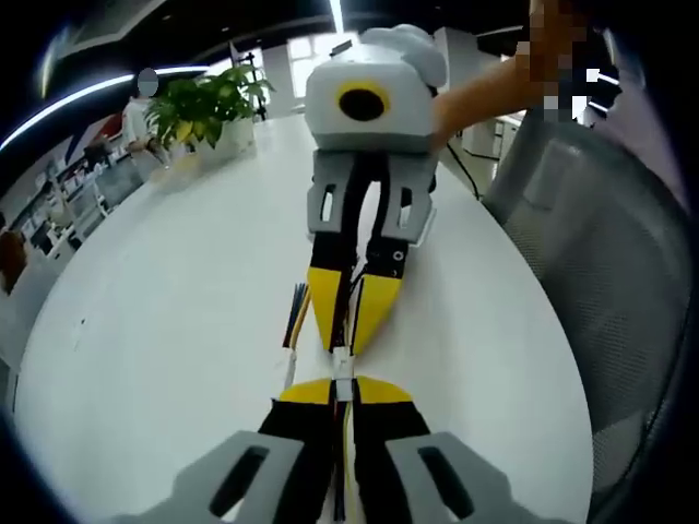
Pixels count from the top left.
**Question:** How far away does the potted plant seen at column 206, row 107 sit from the point where this was shot?
**Answer:** 40.0 centimeters

**Question:** Distance from the point at column 196, row 294 to the potted plant seen at column 206, row 107?
**Answer:** 53.9 centimeters

**Question:** Tell me whether the point at column 329, row 323 is closer to the camera than the point at column 541, row 276. (yes/no)
**Answer:** Yes

**Question:** How distant is the point at column 541, row 276 from the point at column 421, row 218?
**Answer:** 22.7 centimeters

**Question:** Not the pixel distance, the real one: how far is the point at column 329, row 323 from the point at column 252, row 430?
**Answer:** 8.6 centimeters

**Question:** How far from the point at column 343, row 397 is the point at column 236, row 453?
**Answer:** 7.4 centimeters

**Question:** Tell which is farther away: the point at column 252, row 430 or the point at column 196, row 294.
**Answer:** The point at column 196, row 294

**Question:** Camera distance of the point at column 236, row 453?
**Answer:** 4.3 centimeters

